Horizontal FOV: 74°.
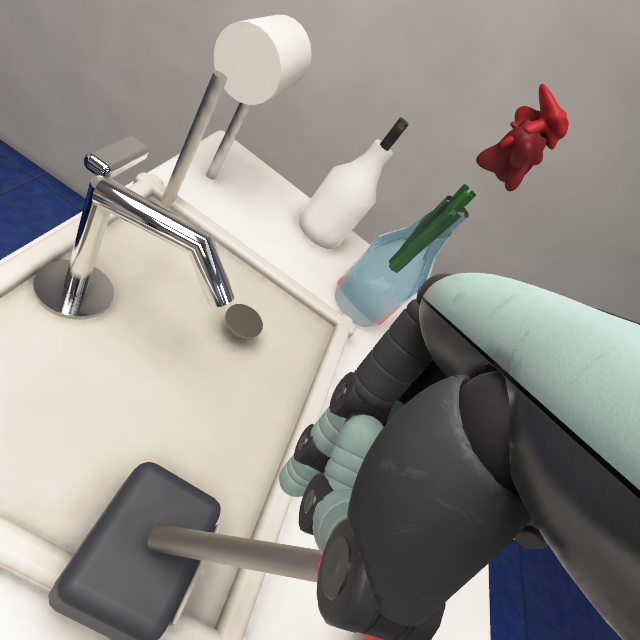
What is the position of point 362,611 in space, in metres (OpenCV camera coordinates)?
(0.008, 0.057, 0.083)

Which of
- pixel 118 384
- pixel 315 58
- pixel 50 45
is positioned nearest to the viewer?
pixel 118 384

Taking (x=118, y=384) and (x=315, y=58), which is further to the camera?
(x=315, y=58)

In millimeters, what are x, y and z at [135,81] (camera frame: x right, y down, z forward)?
(-620, -802, 1427)

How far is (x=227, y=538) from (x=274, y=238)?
634 millimetres

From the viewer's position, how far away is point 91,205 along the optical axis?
0.44 metres

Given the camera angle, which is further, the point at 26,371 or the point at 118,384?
the point at 118,384

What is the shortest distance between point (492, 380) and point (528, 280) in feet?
5.16

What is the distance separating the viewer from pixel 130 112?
1.50m

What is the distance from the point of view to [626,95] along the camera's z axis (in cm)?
109.8

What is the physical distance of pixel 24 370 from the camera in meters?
0.46

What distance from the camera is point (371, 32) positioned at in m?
1.17

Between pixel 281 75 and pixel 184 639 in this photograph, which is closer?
pixel 184 639

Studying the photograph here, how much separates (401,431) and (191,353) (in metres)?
0.55

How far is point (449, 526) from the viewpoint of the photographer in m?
0.07

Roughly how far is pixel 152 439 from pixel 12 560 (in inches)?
6.40

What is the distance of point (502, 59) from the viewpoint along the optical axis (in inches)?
44.20

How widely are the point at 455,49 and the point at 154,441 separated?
1213 mm

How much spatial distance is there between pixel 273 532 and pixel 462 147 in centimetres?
119.7

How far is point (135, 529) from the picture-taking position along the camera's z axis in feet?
1.25

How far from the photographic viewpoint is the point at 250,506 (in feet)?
1.68

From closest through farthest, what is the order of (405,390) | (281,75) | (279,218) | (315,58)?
(405,390), (281,75), (279,218), (315,58)

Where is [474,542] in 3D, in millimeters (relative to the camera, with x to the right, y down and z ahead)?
(26, 38, 72)
